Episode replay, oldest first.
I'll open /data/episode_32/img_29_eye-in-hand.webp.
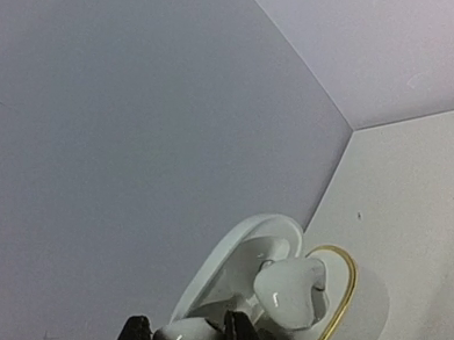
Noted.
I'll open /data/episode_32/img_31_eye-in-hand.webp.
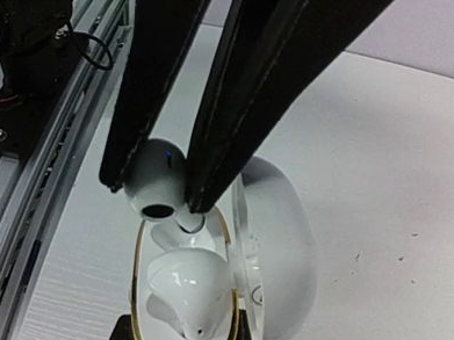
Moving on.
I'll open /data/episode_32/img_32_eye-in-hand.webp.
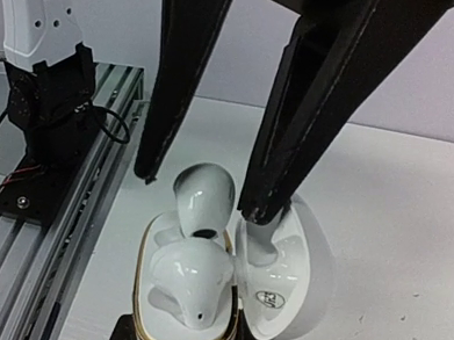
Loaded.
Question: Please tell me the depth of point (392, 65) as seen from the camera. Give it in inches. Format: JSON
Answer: {"value_in": 3.3}

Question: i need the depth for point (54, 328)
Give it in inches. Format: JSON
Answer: {"value_in": 12.5}

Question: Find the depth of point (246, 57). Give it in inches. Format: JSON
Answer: {"value_in": 21.3}

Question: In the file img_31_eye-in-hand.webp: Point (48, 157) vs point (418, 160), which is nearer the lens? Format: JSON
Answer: {"value": "point (48, 157)"}

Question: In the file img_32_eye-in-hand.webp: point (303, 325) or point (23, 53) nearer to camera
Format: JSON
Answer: {"value": "point (303, 325)"}

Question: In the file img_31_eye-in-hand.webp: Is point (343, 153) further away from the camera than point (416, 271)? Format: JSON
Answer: {"value": true}

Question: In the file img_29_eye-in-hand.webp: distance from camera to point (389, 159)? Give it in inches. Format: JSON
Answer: {"value_in": 23.5}

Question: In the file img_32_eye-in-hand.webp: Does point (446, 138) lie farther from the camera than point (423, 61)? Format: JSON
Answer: {"value": true}

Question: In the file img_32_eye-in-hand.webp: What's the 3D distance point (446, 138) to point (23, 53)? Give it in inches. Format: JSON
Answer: {"value_in": 24.3}

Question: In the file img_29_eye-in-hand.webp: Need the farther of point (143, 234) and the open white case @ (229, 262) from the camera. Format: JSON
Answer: {"value": "point (143, 234)"}

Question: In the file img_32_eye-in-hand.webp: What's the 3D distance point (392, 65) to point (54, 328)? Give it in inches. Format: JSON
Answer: {"value_in": 13.6}

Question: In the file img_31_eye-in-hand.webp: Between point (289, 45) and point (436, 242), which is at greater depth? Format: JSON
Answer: {"value": "point (436, 242)"}

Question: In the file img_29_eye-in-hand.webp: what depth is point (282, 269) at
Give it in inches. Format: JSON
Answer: {"value_in": 3.9}

